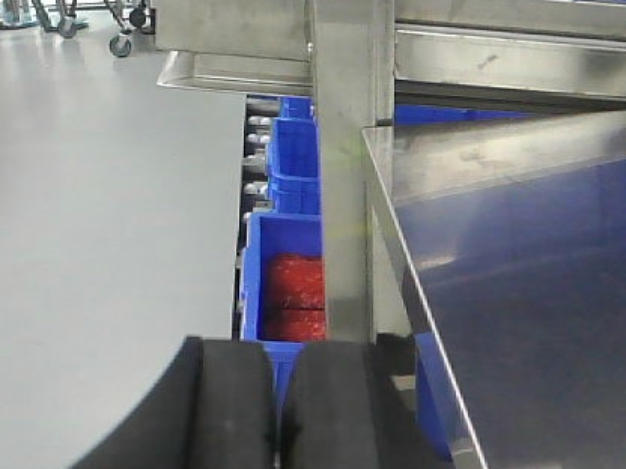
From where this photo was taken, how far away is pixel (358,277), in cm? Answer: approx. 69.1 centimetres
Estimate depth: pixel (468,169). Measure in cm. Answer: approx. 52.7 centimetres
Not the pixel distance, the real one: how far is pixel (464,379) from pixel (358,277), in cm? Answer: approx. 36.3 centimetres
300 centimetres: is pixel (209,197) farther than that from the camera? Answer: nope
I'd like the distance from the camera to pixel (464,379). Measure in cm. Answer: approx. 32.9 centimetres
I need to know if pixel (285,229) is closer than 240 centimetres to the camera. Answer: yep
